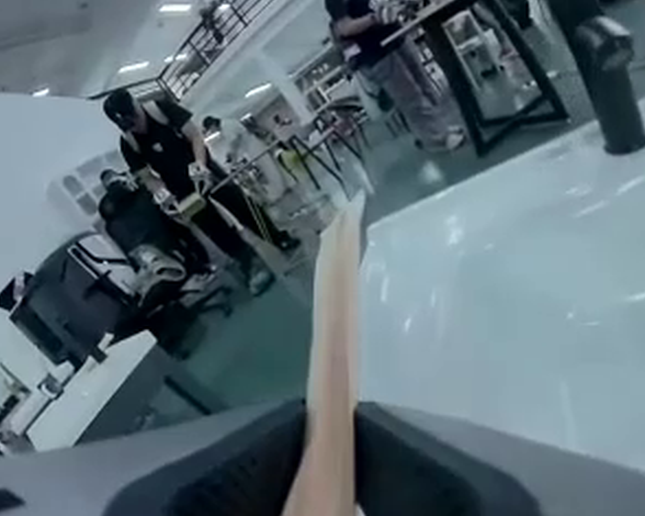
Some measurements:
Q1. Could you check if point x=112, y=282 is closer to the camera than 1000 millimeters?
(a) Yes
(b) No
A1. b

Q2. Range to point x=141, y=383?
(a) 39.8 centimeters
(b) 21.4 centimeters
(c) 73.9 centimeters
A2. c

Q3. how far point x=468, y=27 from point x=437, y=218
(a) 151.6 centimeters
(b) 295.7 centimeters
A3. b

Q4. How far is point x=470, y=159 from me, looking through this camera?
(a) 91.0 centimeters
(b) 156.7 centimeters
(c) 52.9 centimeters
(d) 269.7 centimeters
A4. b

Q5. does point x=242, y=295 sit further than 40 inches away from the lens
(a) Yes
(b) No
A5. a

